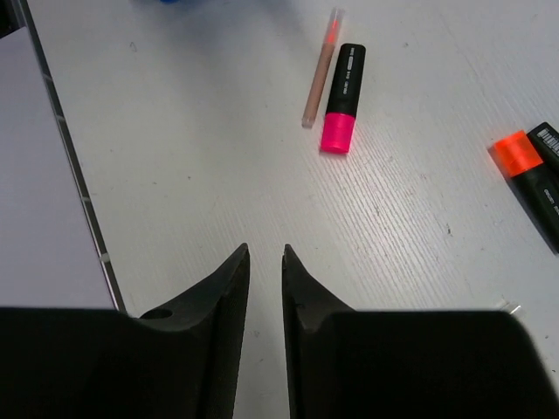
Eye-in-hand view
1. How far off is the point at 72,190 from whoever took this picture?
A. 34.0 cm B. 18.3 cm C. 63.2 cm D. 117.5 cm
A
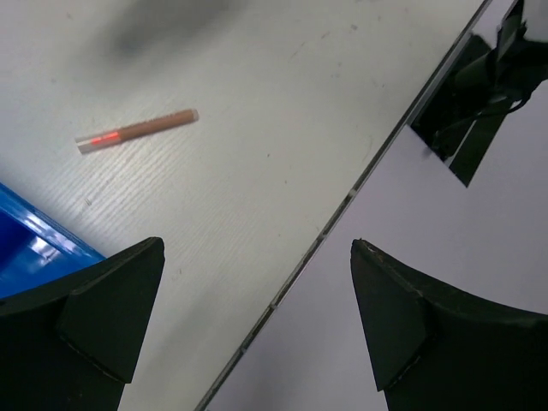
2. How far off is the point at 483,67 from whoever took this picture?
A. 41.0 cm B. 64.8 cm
A
